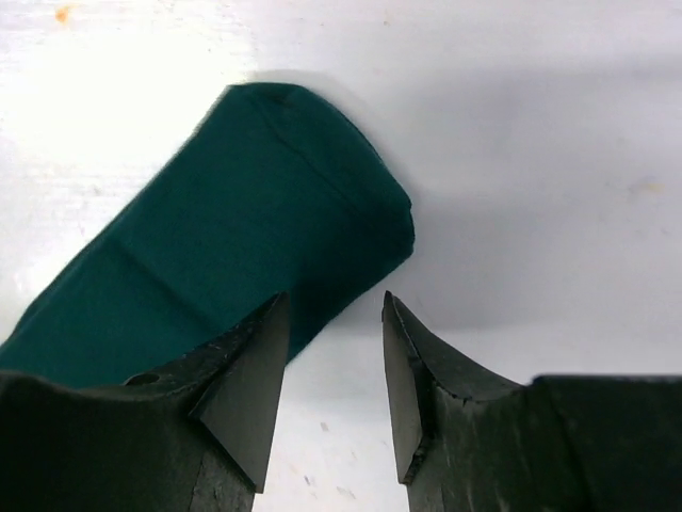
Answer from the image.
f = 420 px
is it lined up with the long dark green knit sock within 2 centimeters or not no
